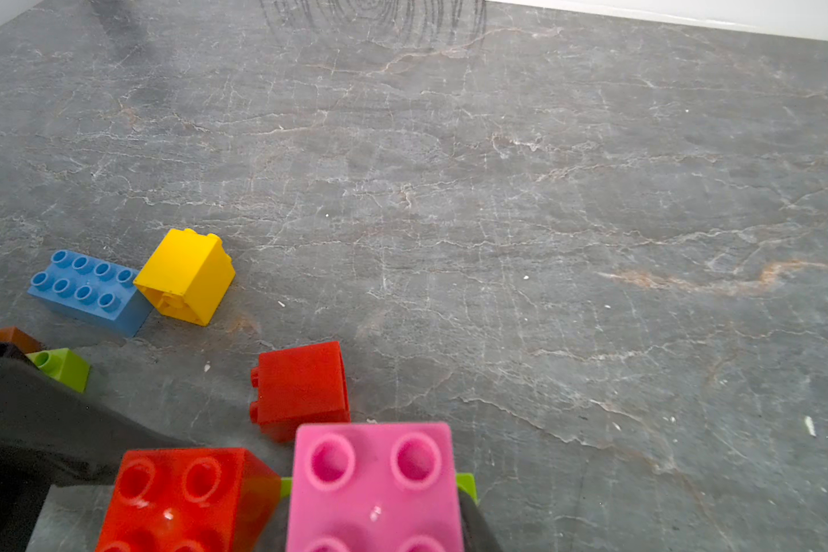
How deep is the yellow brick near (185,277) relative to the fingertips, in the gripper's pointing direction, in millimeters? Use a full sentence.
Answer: Along the gripper's pointing direction, the yellow brick near (185,277) lies ahead of the fingertips by 127 mm.
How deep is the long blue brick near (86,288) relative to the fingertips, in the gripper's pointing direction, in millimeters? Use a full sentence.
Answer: Along the gripper's pointing direction, the long blue brick near (86,288) lies ahead of the fingertips by 134 mm.
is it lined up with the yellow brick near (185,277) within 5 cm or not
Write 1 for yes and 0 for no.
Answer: 0
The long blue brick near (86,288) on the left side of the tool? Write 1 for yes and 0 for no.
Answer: 1
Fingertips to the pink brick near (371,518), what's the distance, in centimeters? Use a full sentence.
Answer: The distance from the fingertips to the pink brick near (371,518) is 2.9 cm.
